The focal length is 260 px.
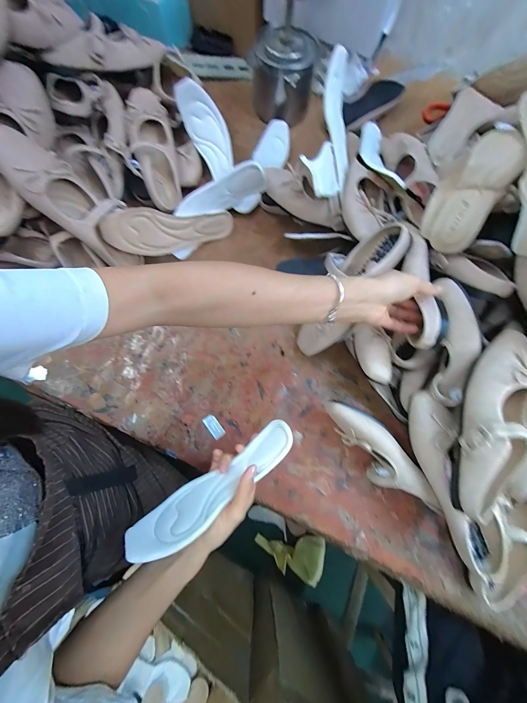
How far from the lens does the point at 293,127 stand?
62.0 cm

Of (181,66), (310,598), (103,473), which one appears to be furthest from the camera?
(310,598)

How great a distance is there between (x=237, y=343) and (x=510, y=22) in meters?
1.01

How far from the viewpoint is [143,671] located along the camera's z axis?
2.270ft

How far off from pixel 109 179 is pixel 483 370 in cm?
71.1

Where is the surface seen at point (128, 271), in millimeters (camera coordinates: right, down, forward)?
(-126, -74, 239)

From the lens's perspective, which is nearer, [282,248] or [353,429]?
[353,429]

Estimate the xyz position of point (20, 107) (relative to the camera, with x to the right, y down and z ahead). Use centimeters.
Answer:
(-36.1, -36.3, 38.0)

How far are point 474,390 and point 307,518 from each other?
1.024 ft

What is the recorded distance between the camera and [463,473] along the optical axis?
1.036ft

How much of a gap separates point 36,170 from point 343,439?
0.62m

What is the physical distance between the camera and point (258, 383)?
1.535ft

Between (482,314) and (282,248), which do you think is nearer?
(482,314)

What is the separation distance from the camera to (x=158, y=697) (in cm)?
67.6

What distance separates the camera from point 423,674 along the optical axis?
17.31 inches

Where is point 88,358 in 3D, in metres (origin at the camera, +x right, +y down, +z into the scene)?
(-0.325, 0.013, 0.474)

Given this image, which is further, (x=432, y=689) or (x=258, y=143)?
(x=258, y=143)

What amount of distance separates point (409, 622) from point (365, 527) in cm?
24.2

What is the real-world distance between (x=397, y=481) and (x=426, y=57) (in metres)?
1.09

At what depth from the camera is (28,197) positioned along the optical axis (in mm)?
384

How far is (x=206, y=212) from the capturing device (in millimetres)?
498

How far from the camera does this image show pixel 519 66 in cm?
45.8

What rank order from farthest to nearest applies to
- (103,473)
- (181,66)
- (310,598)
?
(310,598) > (181,66) > (103,473)
